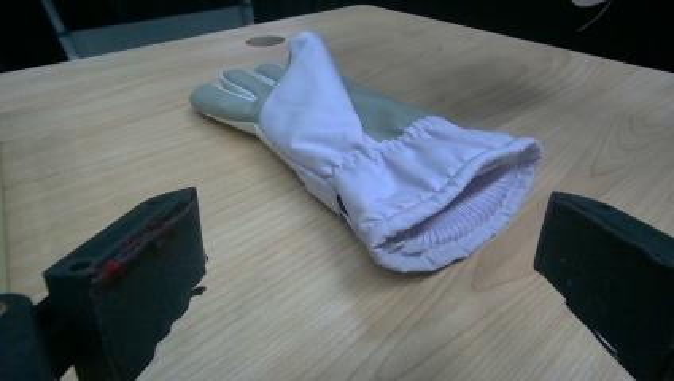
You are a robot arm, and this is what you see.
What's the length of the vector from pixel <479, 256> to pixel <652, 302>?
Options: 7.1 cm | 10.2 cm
10.2 cm
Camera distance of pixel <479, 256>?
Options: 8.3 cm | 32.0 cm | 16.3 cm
16.3 cm
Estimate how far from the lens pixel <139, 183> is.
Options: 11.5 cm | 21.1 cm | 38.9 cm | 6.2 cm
21.1 cm
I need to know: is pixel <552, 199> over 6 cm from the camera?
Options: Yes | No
Yes
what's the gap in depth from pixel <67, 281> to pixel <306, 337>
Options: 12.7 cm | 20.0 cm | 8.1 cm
8.1 cm
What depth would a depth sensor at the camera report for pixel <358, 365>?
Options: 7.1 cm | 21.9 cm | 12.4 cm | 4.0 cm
12.4 cm
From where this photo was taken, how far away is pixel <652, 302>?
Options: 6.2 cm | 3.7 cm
6.2 cm
